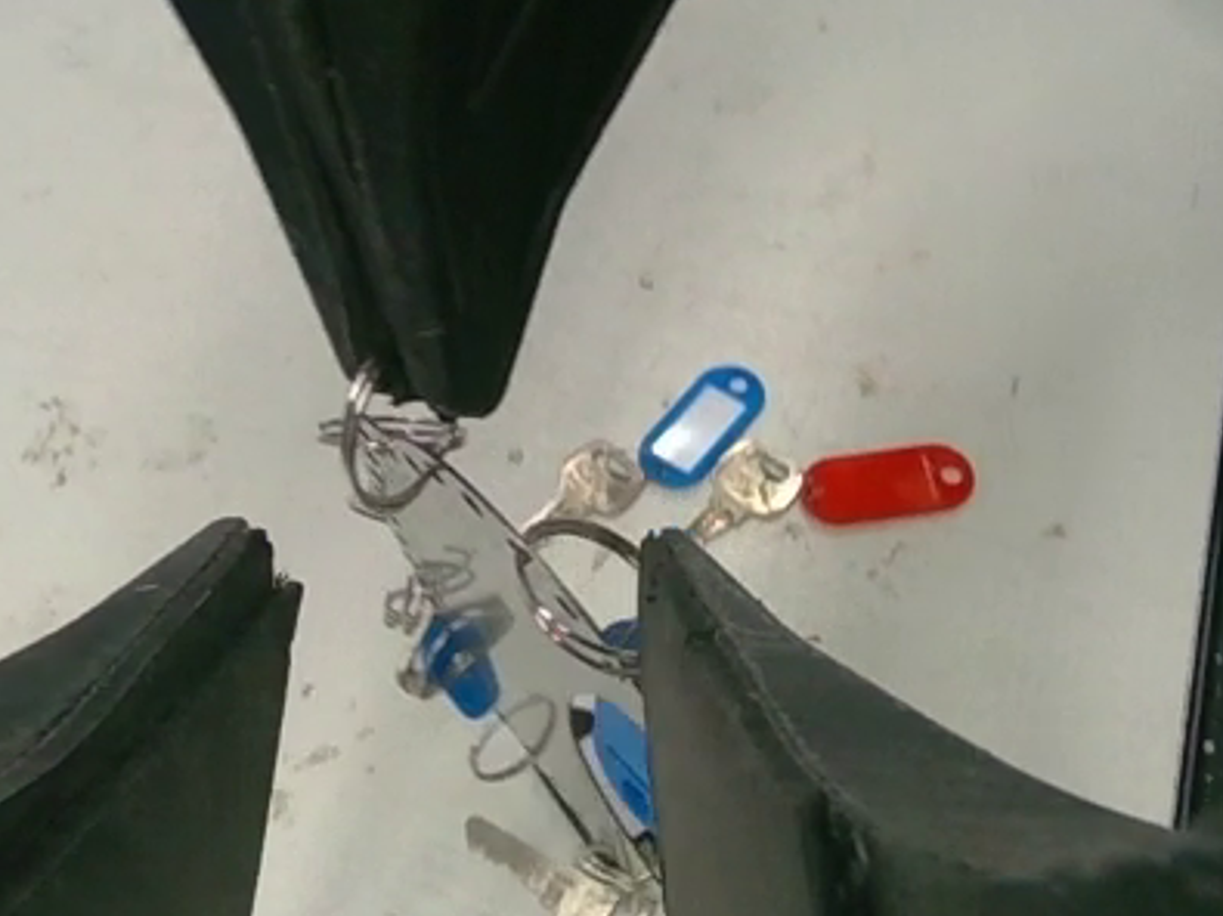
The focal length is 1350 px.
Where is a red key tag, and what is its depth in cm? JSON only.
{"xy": [902, 481], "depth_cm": 38.1}
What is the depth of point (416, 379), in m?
0.157
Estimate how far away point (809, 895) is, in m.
0.064
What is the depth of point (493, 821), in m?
0.347
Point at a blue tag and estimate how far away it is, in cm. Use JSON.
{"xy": [710, 419], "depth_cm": 40.6}
